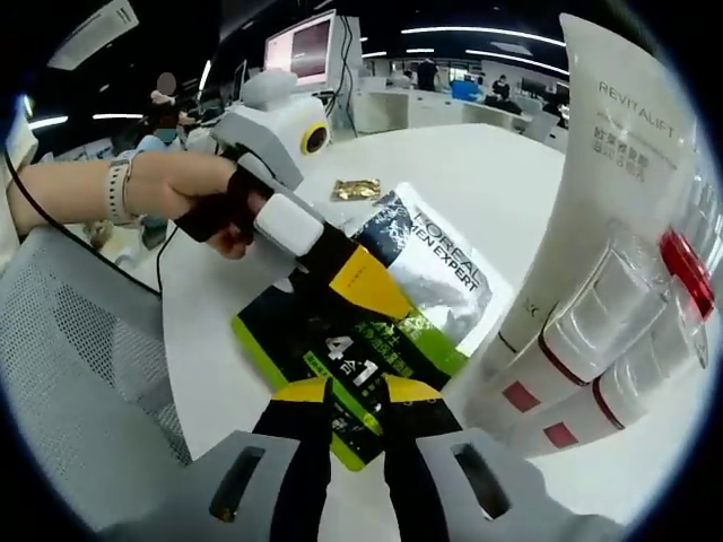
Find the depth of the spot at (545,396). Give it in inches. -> 2.3 in.
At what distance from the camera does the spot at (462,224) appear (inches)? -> 9.6 in.
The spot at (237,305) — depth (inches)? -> 7.2 in.
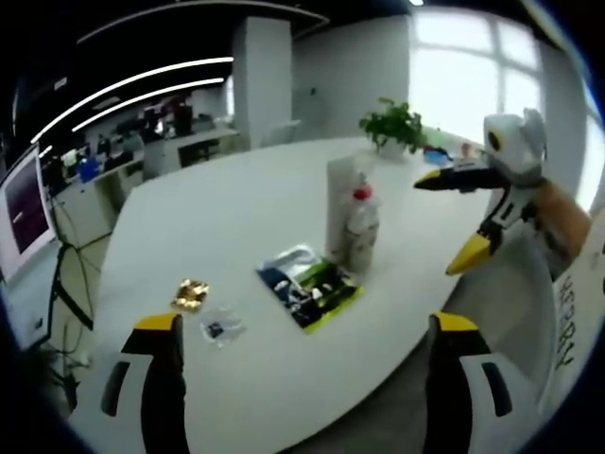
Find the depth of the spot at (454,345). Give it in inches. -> 2.3 in.
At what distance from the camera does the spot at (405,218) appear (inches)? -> 19.2 in.
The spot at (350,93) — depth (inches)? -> 96.8 in.
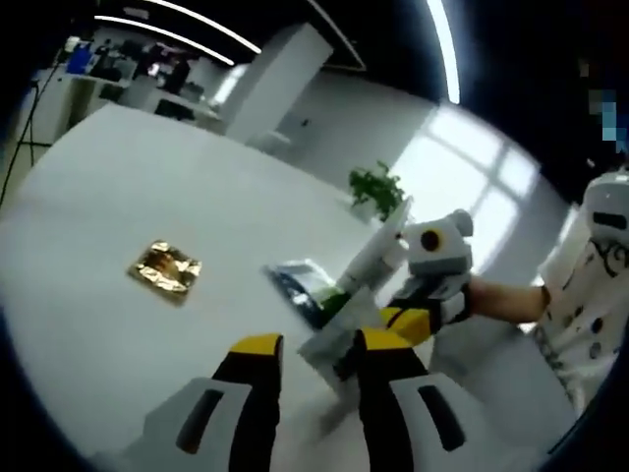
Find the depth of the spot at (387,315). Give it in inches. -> 6.4 in.
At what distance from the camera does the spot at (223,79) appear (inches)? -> 142.2 in.
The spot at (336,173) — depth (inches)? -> 114.6 in.
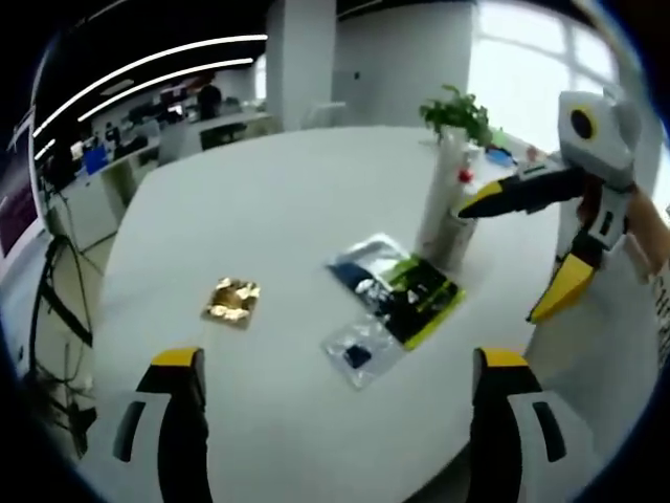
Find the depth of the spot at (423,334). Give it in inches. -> 8.5 in.
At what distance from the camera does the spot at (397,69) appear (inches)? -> 83.6 in.
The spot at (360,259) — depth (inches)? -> 11.9 in.
